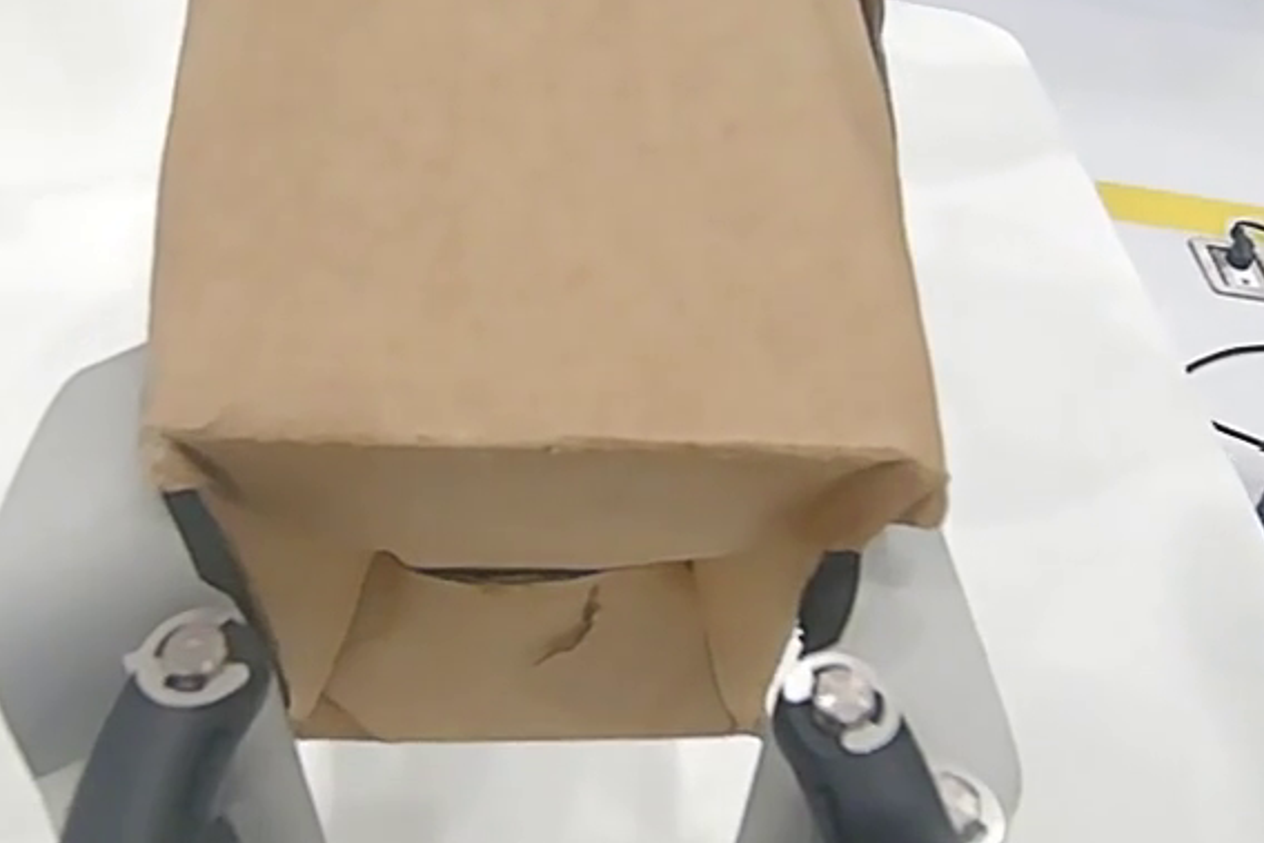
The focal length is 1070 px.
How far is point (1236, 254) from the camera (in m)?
1.57
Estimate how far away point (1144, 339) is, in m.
0.40
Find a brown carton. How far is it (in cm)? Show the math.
Pixel: (541, 354)
Edge pixels: (154, 293), (923, 341)
Apparent size = sqrt((923 - 154)**2 + (341 - 293)**2) = 770 px
True size ~ 7.2 cm
Distance from the camera = focal length * true size / apparent size = 1070 * 7.2 / 770 = 10.0 cm
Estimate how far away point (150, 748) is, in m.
0.08
